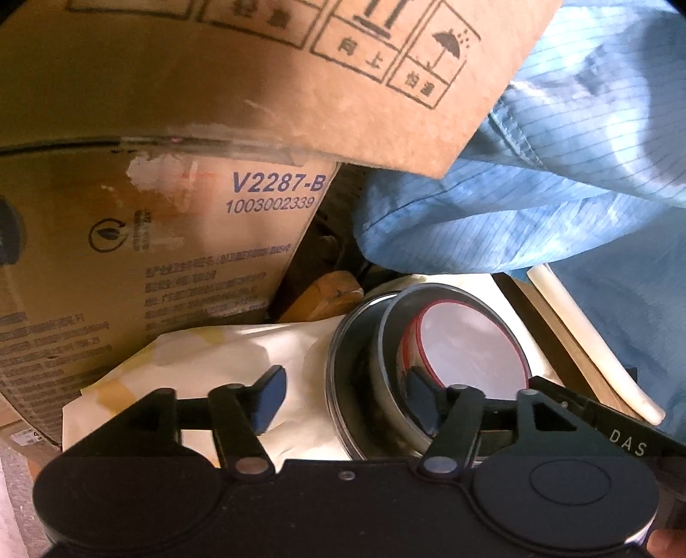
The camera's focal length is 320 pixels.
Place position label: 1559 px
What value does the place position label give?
The place position label gives 1559 px.
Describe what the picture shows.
Metal bowls and a white piece with a red rim sit on a pale crumpled sheet beside printed cardboard boxes and blue striped fabric, with a black gripper in the foreground.
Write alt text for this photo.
A black gripper is in front of nested bowls, with cardboard boxes and blue fabric around them.
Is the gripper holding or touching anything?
Possibly touching the bowls; it's unclear
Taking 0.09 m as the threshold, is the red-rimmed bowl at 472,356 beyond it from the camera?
Yes.
